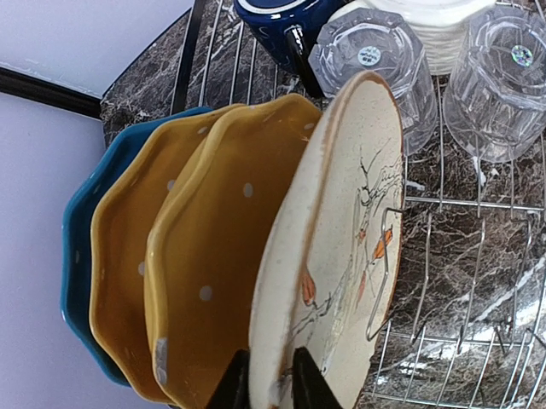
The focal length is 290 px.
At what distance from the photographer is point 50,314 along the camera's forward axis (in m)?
0.286

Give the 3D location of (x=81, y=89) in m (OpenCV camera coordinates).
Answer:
(-0.349, -0.219, 0.450)

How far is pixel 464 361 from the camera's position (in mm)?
191

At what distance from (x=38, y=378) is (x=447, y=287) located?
44.2 centimetres

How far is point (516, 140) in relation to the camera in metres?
0.134

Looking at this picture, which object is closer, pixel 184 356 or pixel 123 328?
pixel 184 356

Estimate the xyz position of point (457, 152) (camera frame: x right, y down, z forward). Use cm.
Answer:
(16.4, -4.5, 21.0)

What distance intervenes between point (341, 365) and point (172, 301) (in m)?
0.124

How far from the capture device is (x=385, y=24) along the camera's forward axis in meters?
0.136

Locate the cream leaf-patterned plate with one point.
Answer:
[341, 231]

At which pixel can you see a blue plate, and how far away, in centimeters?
[72,282], 11.7 centimeters

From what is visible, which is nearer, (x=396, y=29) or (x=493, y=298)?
(x=396, y=29)

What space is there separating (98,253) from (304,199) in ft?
0.294

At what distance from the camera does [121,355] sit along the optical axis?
115mm

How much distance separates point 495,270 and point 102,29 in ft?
1.926

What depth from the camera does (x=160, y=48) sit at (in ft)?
1.279

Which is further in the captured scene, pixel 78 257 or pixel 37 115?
pixel 37 115

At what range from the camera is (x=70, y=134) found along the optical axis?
1.422 ft

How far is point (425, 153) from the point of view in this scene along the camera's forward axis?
224mm
